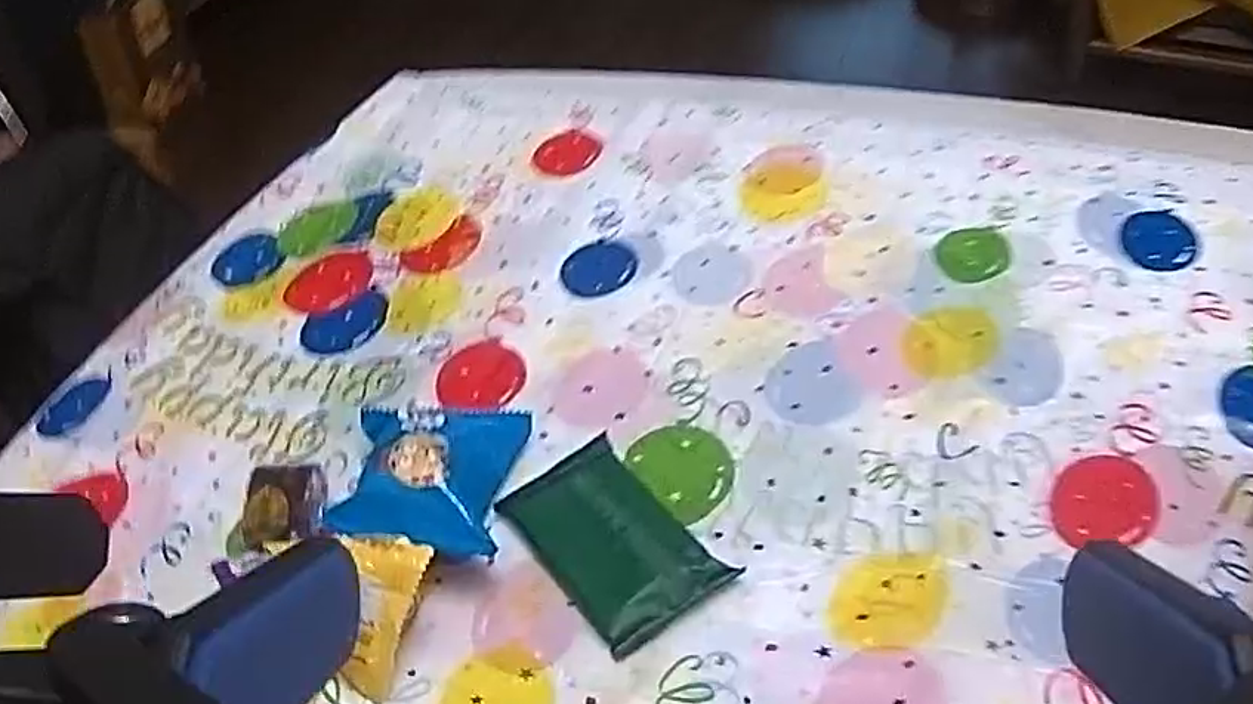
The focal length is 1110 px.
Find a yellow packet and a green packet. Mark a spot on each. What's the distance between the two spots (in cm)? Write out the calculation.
Yellow packet: at (389, 568), depth ≈ 34.5 cm
Green packet: at (620, 555), depth ≈ 38.5 cm
Difference in the image plane ≈ 7.3 cm
Depth difference = 38.5 - 34.5 = 4.0 cm
Total distance = √(difference in the image plane² + depth difference²) = √(7.3² + 4.0²) = 8.3 cm
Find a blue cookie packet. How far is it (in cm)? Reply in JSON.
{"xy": [431, 482], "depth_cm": 37.9}
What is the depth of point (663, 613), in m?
0.366
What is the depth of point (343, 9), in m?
2.668
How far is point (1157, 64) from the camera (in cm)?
204.4
